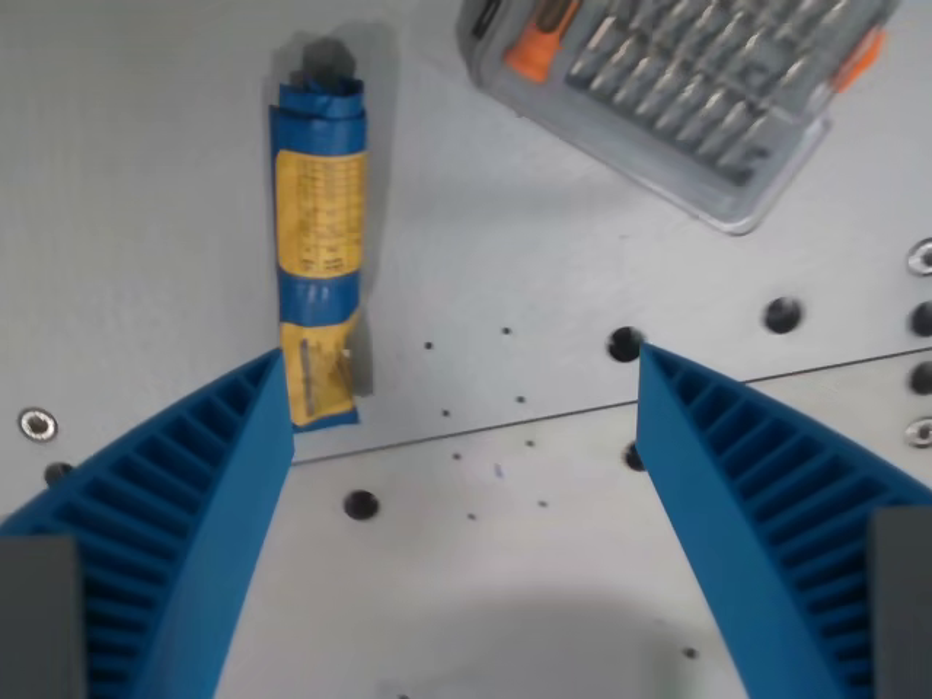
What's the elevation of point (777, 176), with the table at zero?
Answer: 1.6 cm
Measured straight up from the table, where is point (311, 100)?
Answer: 3.1 cm
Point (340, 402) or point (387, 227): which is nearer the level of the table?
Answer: Point (387, 227)
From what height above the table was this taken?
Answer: 36.0 cm
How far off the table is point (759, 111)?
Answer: 1.5 cm
